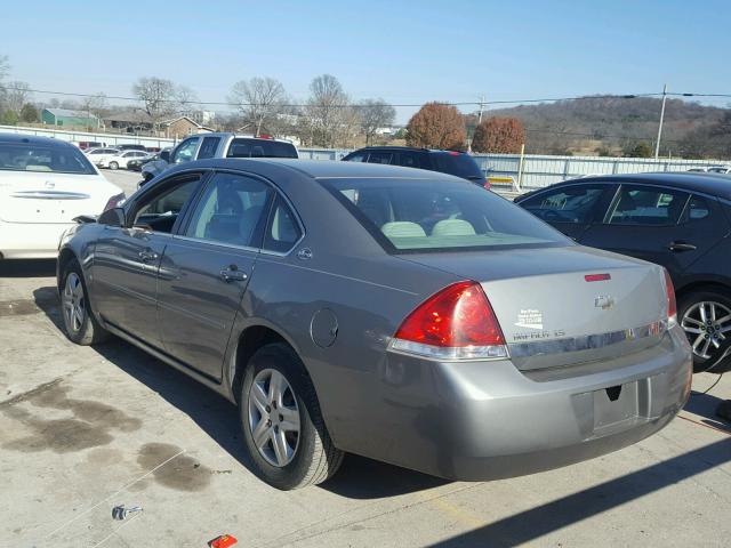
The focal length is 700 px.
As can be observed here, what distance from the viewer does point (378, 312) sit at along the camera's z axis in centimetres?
289

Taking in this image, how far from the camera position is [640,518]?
3.33m

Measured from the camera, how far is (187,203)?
4.42 m

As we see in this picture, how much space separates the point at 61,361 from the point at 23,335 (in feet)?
2.93

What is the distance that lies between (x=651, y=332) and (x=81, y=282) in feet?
14.1

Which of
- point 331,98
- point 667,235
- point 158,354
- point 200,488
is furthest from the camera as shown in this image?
point 331,98

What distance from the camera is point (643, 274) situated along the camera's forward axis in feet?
10.9

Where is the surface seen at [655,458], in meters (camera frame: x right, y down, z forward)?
(1.68, 1.07, 4.04)

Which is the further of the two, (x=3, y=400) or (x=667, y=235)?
(x=667, y=235)

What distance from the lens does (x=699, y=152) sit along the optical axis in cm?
5881

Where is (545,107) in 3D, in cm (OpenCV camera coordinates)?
(1592, -1470, 6169)

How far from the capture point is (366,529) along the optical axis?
316 centimetres

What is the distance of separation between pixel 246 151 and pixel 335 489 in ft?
34.1

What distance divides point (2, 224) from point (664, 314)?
661 cm

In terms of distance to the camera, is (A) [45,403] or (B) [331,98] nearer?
(A) [45,403]

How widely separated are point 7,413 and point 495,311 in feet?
10.6

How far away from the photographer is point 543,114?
63.2 metres

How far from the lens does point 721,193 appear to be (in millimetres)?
5711

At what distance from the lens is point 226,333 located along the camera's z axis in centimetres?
373

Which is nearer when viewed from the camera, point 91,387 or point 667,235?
point 91,387

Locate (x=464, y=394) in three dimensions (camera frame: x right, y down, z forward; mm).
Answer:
(379, 462, 2674)

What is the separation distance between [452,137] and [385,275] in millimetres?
68245

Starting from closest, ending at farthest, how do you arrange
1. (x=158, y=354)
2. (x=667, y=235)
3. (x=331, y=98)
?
(x=158, y=354) < (x=667, y=235) < (x=331, y=98)
